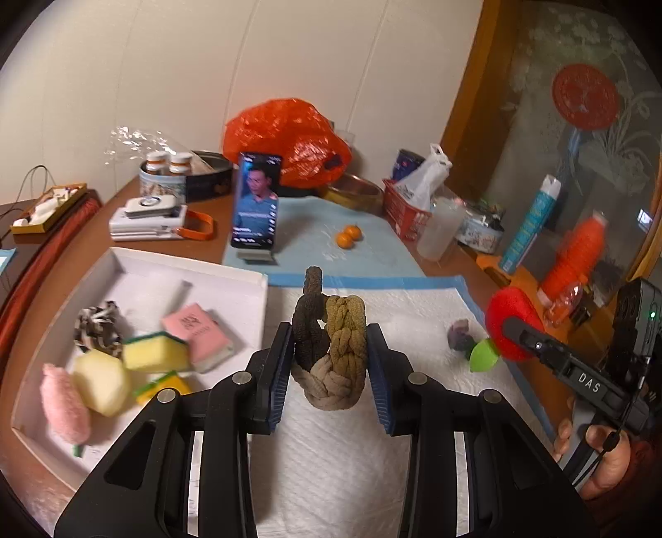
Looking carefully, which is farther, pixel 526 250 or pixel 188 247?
pixel 526 250

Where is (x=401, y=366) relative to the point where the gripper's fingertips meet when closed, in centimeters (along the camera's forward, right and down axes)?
(-4.4, 2.7, 0.1)

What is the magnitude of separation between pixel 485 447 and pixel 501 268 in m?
0.796

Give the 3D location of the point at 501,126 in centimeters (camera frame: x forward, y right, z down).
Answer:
(72.1, 69.6, -57.4)

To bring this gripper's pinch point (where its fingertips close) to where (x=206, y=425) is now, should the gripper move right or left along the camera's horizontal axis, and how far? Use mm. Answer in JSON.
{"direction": "left", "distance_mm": 33}

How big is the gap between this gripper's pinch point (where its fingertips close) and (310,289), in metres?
0.026

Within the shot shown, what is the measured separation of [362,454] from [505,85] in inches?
45.77

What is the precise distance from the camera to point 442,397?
0.221 feet

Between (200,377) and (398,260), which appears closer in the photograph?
(200,377)

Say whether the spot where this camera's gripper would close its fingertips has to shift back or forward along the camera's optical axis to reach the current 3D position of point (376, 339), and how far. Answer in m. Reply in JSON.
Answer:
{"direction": "back", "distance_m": 0.026}

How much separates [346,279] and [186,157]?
0.437 metres

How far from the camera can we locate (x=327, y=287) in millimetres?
403

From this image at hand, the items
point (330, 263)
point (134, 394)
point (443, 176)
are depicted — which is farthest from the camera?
point (443, 176)

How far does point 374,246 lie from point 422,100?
0.629 meters

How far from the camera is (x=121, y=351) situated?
0.628 ft

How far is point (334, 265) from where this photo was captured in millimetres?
458

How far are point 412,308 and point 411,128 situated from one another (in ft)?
2.342

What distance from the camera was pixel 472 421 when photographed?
6.2cm

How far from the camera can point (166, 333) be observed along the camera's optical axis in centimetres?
19.1

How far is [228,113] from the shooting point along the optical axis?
61.9cm

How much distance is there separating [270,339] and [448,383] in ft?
0.812

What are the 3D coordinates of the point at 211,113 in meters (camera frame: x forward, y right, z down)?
(0.601, -0.350, -0.470)

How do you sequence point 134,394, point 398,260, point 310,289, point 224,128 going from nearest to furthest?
point 310,289
point 134,394
point 398,260
point 224,128

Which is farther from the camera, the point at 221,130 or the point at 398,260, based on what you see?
the point at 221,130

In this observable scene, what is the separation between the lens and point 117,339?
0.203 metres

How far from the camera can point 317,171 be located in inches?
21.36

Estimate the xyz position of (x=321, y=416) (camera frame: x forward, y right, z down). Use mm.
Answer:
(233, -7, 151)
